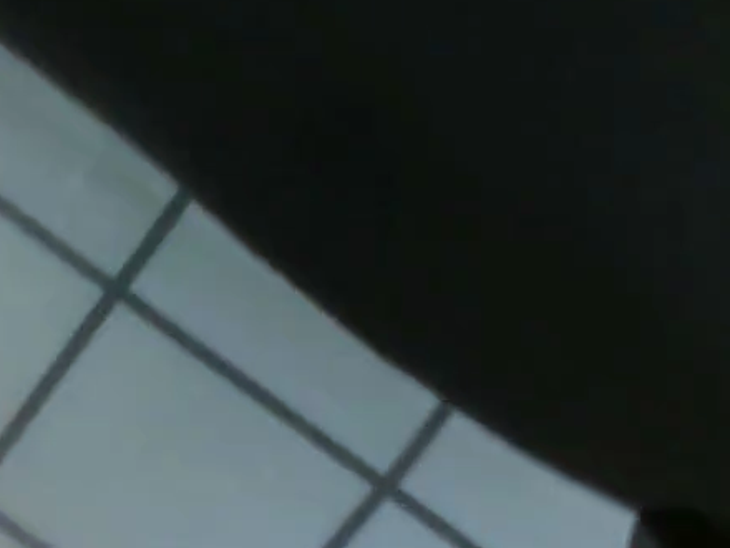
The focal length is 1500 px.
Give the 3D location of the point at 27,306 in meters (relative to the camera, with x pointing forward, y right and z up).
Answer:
(0.217, -0.049, -0.005)

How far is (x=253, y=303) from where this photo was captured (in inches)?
8.50

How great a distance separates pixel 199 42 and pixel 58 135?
0.091 ft

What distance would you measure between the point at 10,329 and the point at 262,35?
0.195 feet

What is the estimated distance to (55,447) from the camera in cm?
22.2

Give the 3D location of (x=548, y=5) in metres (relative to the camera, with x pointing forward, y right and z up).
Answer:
(0.195, 0.023, 0.034)

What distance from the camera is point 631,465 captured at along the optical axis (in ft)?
0.690

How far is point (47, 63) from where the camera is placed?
0.207 metres

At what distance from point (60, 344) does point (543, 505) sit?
2.88 inches

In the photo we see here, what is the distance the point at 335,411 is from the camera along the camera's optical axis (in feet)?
0.717

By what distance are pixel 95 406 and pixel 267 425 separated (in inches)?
1.01

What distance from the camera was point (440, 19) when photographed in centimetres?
19.6

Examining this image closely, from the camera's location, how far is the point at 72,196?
0.213 m

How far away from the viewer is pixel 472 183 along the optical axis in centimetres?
20.1

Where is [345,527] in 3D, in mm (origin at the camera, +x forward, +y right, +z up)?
(222, -3, -37)

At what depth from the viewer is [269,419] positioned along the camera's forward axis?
219mm

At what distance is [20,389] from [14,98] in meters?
0.043

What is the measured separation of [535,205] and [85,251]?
0.064 metres
